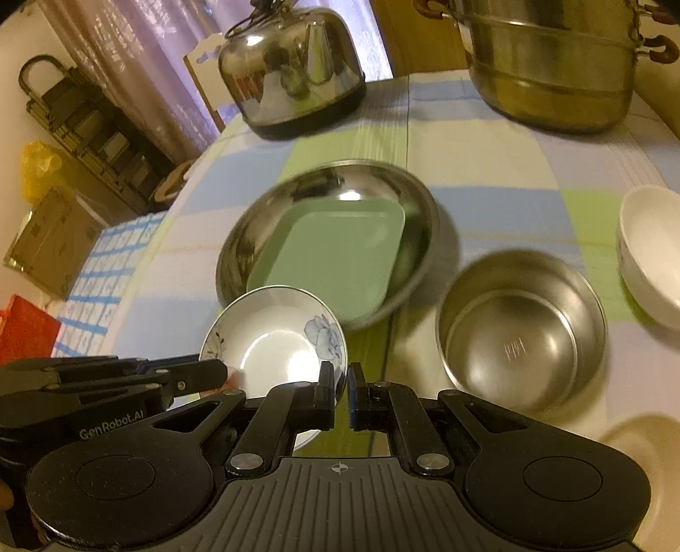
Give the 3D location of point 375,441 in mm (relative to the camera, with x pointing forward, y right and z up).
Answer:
(202, 27, -101)

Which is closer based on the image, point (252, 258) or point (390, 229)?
point (390, 229)

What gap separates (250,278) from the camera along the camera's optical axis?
30.1 cm

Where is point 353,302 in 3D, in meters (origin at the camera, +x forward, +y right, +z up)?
(0.261, 0.014, -0.006)

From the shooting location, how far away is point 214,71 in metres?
1.21

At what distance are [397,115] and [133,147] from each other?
7.151 ft

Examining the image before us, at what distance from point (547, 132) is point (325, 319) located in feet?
1.23

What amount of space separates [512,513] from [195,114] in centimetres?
201.6

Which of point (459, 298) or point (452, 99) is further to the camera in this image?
point (452, 99)

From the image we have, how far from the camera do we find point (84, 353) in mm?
828

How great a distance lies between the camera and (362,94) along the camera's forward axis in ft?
1.47

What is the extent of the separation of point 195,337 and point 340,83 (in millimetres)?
400

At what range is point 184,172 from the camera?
1780 millimetres

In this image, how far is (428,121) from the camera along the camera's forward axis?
378 millimetres

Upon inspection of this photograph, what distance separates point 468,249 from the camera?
0.837ft

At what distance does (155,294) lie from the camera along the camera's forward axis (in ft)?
1.21

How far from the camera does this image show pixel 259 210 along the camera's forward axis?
329 mm

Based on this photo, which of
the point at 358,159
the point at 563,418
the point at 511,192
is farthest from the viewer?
the point at 358,159

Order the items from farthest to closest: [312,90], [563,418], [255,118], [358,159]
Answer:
[255,118], [312,90], [358,159], [563,418]

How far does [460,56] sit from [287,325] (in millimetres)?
567

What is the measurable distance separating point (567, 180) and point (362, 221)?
0.23 meters

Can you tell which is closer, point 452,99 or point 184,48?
point 452,99

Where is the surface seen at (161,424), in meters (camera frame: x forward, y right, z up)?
(0.067, -0.044, -0.033)
